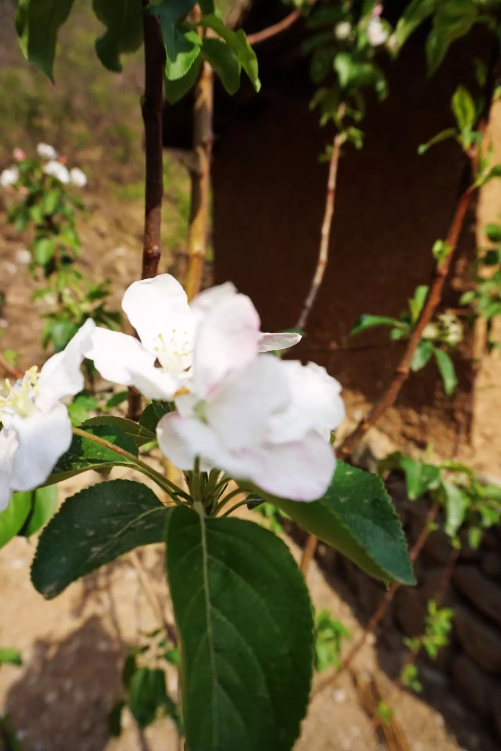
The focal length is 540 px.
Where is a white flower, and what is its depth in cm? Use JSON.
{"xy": [169, 336], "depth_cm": 13.7}
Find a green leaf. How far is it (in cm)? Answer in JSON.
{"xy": [357, 523], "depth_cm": 11.7}
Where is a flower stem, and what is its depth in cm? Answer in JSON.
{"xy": [137, 465], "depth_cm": 13.5}
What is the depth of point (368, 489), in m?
0.12
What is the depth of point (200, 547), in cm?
11.7
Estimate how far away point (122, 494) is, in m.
0.13
